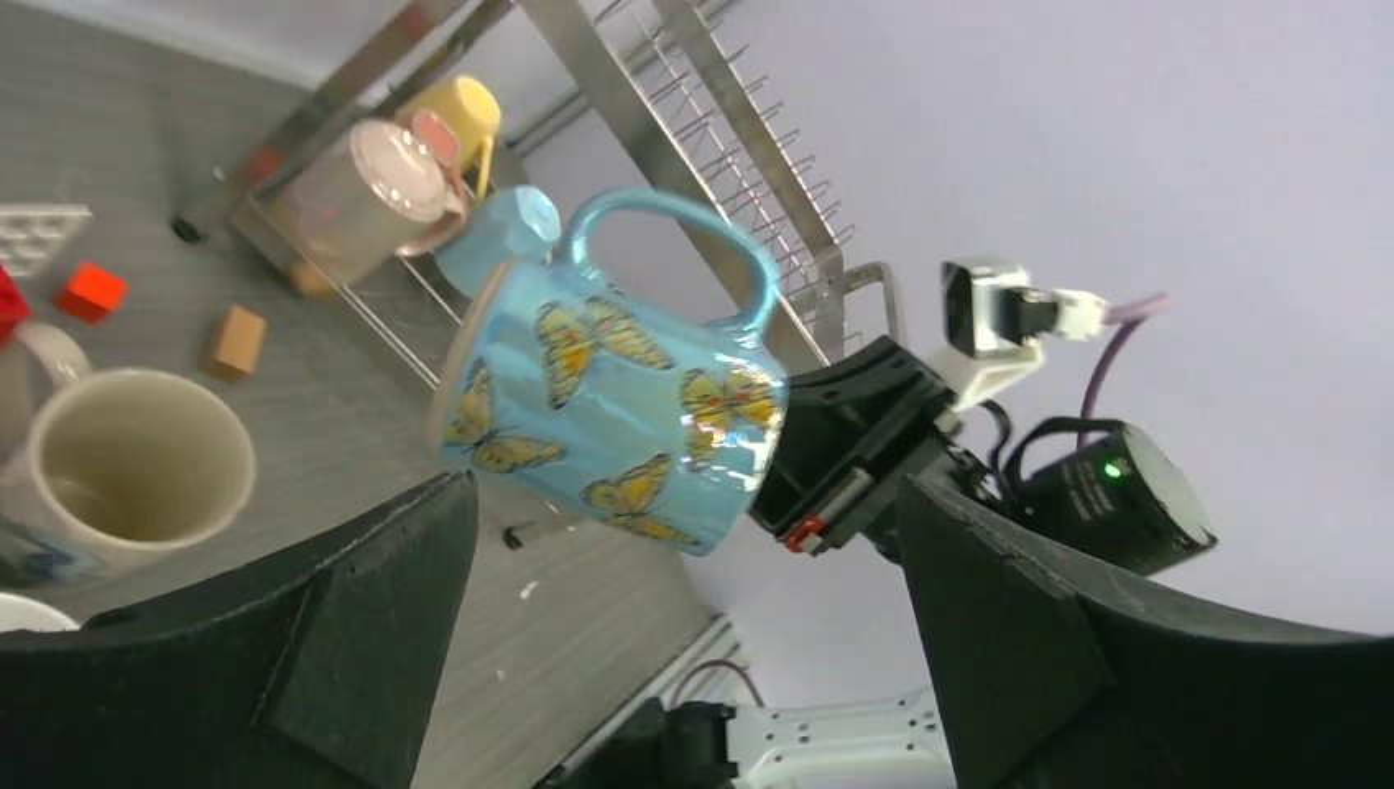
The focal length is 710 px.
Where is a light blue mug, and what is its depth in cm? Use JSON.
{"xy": [607, 403], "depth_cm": 25.0}
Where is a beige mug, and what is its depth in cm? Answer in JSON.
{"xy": [129, 472], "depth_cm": 41.3}
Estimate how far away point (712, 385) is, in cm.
25.7
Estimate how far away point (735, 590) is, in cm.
96.4
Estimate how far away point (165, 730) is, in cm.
6.2
